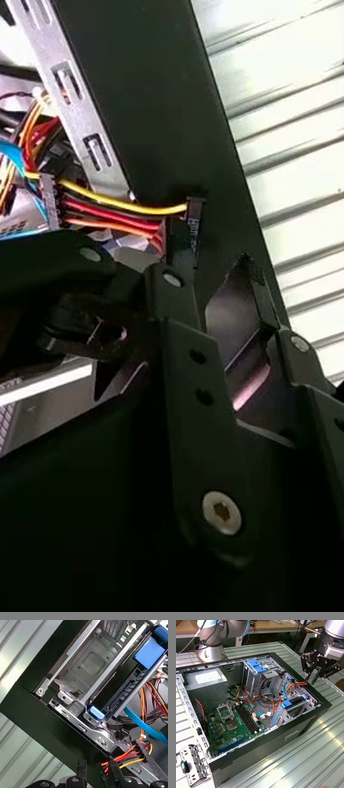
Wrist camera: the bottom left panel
Given the black power plug at (x=101, y=772) and the metal drive cage at (x=91, y=664), the farther one from the lens is the metal drive cage.
The estimated distance from the metal drive cage at (x=91, y=664) to the disk at (x=132, y=682) is 16.0 centimetres.
Out of the spot at pixel (x=30, y=638) and the spot at pixel (x=97, y=779), closest to the camera is the spot at pixel (x=97, y=779).
From the viewpoint of this photo, the disk at (x=132, y=682) is 19.2 centimetres away.
The spot at pixel (x=151, y=772) is at a depth of 18.6 centimetres.
The camera is separated from the spot at pixel (x=48, y=729) by 18.1 centimetres.
The real-world distance between the black power plug at (x=101, y=772) and the spot at pixel (x=155, y=650) is approximately 13.3 centimetres.
